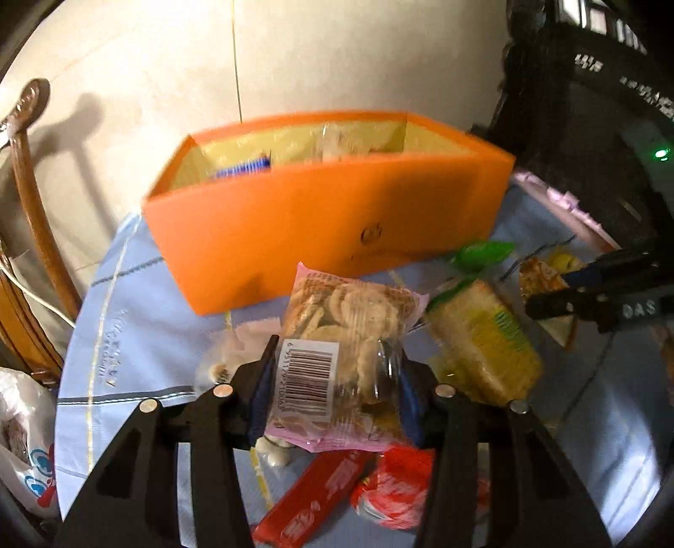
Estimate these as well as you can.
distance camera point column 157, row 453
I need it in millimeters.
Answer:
about 46 mm
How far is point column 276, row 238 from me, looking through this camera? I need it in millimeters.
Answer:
about 179 mm
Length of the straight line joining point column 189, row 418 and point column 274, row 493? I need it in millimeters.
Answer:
about 99 mm
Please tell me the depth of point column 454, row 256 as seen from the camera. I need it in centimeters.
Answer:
about 25.5 cm
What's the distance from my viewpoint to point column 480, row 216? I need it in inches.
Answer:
about 9.6 in
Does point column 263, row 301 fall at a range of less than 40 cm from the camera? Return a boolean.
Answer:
true
